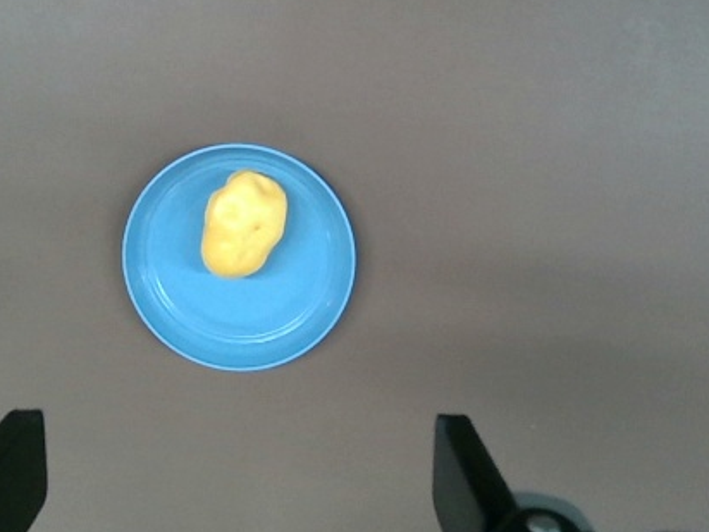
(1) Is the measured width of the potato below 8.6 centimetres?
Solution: yep
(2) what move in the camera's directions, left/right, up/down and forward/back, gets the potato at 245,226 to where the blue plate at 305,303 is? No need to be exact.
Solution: 5 centimetres right, 7 centimetres down, 6 centimetres forward
